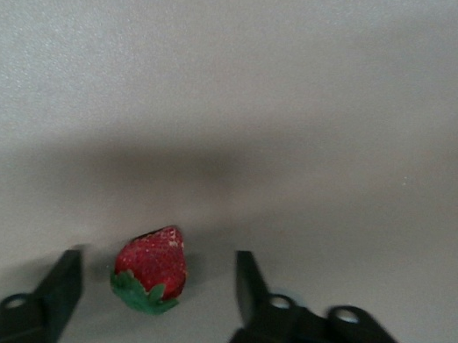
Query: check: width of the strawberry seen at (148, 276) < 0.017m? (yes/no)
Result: No
